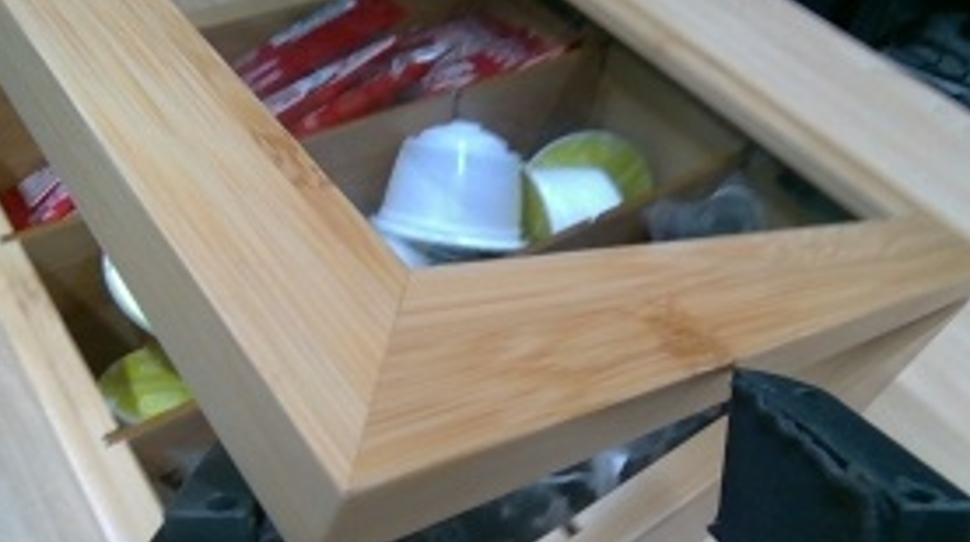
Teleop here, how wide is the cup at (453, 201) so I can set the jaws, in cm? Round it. 4 cm.
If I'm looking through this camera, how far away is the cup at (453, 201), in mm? 227 mm.
